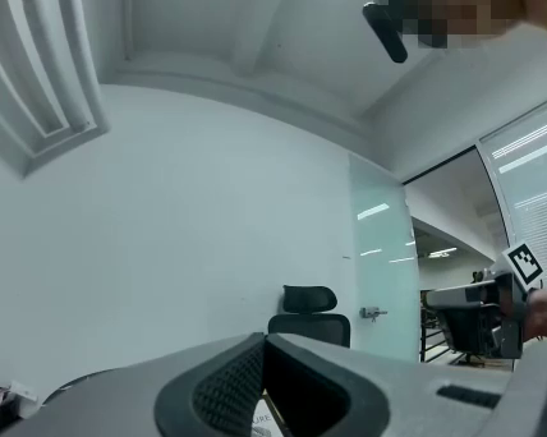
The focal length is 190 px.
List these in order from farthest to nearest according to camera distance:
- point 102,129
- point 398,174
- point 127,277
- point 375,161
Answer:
point 375,161
point 398,174
point 102,129
point 127,277

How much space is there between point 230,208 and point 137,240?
0.568 m

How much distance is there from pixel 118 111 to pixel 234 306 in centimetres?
156.3

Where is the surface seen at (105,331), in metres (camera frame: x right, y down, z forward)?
(-0.841, 0.541, 0.664)

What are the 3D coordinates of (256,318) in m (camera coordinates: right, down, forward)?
(-0.097, 0.571, 1.001)

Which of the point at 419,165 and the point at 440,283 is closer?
the point at 419,165

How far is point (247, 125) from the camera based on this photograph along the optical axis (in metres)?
1.466

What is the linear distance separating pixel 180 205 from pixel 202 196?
0.142 m

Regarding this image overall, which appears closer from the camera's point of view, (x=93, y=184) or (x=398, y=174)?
(x=93, y=184)

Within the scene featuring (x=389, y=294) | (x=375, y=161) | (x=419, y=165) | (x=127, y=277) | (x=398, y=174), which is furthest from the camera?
(x=375, y=161)

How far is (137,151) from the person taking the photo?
41.61 inches

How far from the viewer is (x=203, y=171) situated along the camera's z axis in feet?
3.899

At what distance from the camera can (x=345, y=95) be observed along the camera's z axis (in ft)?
7.546

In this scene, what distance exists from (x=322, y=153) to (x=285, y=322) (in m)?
1.423

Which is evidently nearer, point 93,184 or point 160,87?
point 93,184

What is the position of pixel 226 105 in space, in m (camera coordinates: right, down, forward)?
(-0.371, -0.935, 1.466)

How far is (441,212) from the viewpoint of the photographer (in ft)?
9.354

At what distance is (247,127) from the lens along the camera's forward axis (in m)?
1.461

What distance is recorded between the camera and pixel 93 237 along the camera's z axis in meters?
0.800

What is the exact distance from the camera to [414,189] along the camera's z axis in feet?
8.319

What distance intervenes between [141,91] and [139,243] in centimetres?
122.9

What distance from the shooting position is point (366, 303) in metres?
1.299

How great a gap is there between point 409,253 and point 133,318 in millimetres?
2266
